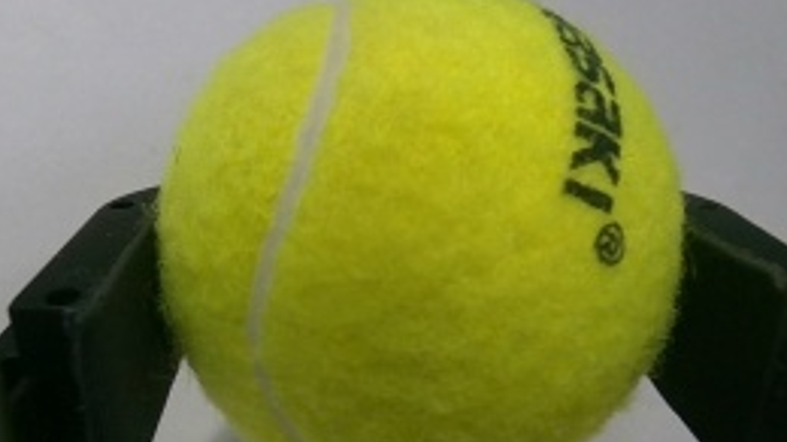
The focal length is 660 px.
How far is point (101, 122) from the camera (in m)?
0.170
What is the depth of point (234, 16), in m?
0.198
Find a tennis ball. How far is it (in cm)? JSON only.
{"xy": [422, 204], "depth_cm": 6.4}
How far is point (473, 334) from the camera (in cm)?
6.6
